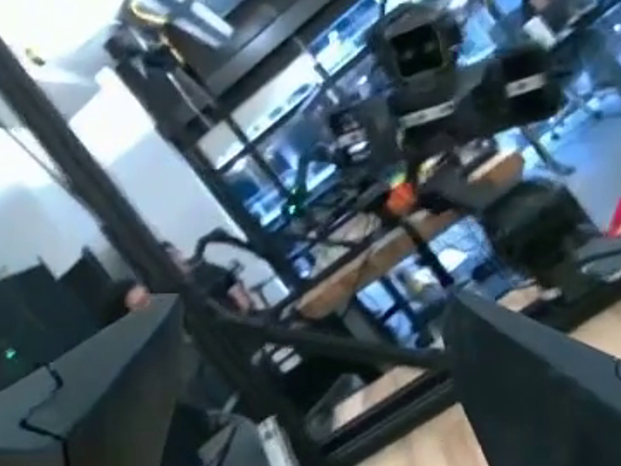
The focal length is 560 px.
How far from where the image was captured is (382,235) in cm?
167.2

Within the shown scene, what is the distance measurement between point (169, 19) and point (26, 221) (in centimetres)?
164.1

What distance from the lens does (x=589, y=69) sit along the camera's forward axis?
3641 millimetres

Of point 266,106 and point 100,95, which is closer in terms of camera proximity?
point 100,95

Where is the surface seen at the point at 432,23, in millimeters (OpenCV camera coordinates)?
(98, -170, 461)

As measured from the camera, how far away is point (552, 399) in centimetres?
8.2

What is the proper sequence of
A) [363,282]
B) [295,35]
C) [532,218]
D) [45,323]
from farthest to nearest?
1. [295,35]
2. [45,323]
3. [363,282]
4. [532,218]

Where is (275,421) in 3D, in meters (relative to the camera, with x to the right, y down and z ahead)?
(-0.043, 0.224, 0.667)

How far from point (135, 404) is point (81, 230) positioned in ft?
12.814

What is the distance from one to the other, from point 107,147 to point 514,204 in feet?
9.538

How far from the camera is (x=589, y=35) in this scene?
3.609 meters

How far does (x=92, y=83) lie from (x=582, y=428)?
3.614 meters

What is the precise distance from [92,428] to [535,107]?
0.443 m

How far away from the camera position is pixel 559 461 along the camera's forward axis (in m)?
0.081

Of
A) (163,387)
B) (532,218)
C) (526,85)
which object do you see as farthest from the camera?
(532,218)

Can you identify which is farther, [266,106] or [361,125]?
[266,106]

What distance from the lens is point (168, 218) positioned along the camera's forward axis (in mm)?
3020

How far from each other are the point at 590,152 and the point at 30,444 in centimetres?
389.6

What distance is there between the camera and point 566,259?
620mm

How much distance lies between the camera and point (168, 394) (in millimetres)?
93

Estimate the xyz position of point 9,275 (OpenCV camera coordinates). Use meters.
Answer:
(-1.993, 0.280, 3.578)

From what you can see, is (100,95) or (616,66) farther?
(616,66)

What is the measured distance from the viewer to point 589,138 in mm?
3697
